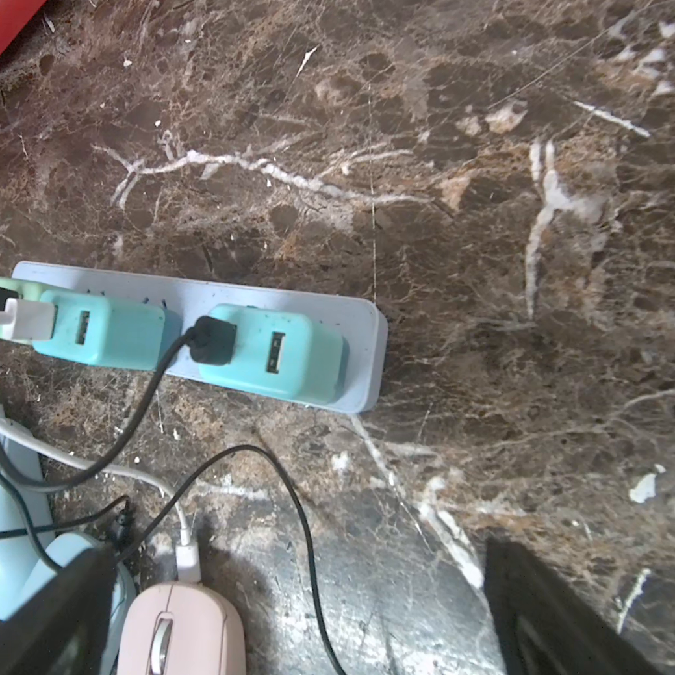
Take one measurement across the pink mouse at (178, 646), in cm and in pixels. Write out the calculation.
Actual span ≈ 5.8 cm
Endpoints: (119, 646), (245, 646)
Span in the image = 245 − 119 = 126 px
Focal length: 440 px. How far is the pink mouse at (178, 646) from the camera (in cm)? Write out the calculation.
Distance from the camera = focal length × actual span / span in the image = 440 × 5.8 / 126 = 20.3 cm
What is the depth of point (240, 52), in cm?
25.9
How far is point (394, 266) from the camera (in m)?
0.204
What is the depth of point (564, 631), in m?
0.069
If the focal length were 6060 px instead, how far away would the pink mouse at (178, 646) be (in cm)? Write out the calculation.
Distance from the camera = focal length × actual span / span in the image = 6060 × 5.8 / 126 = 279.0 cm
